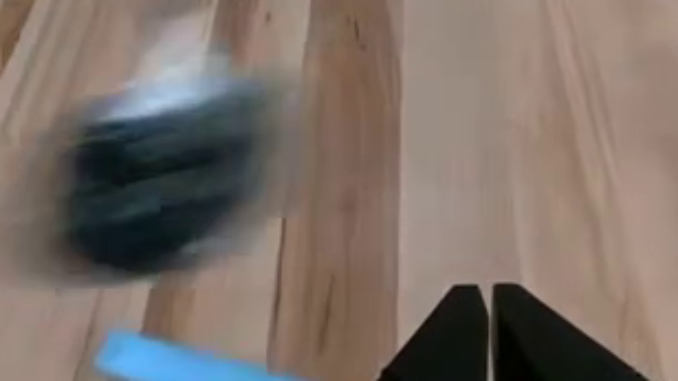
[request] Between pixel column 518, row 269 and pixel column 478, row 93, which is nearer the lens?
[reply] Pixel column 518, row 269 is in front.
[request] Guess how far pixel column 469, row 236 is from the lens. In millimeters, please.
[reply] That's 264 mm.
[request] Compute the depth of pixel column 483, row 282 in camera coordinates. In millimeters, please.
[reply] 252 mm or so.
